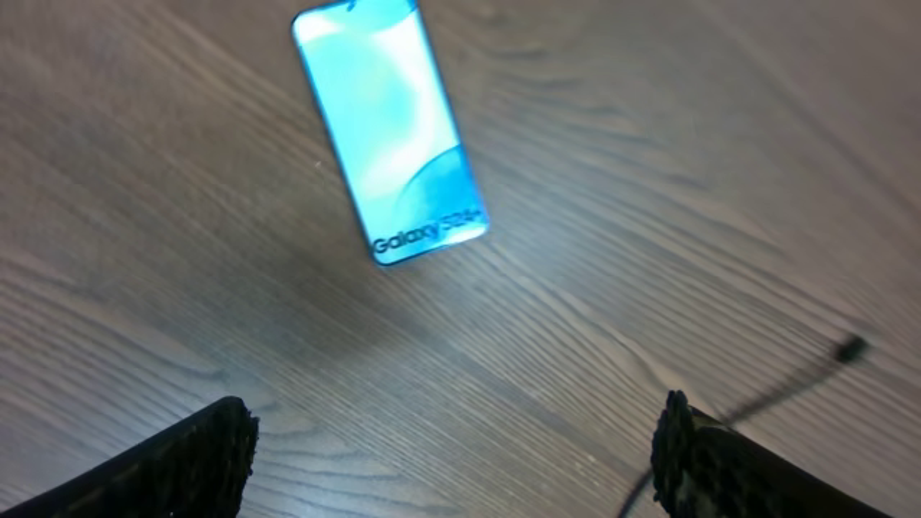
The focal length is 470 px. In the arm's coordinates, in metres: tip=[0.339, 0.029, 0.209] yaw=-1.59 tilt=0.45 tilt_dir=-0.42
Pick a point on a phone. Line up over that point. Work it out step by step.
Phone: at (360, 36)
Going straight down, the gripper lands at: (400, 297)
Offset right in the picture ~ -0.025 m
Offset up in the picture ~ 0.158 m
Picture right, in the arm's axes = (cos(yaw), sin(yaw)) = (cos(-1.59), sin(-1.59)) = (-0.019, -1.000)
Picture up, in the arm's axes = (-sin(yaw), cos(yaw)) = (1.000, -0.019)
Move = offset right * picture right + offset up * picture up = -0.025 * (-0.019, -1.000) + 0.158 * (1.000, -0.019) = (0.158, 0.022) m
Target = tip + move = (0.339, 0.029) + (0.158, 0.022) = (0.497, 0.051) m
Distance to move = sqrt(0.158**2 + 0.022**2) = 0.160 m
Already lined up (within 0.02 m)? 0.160 >= 0.02, so no
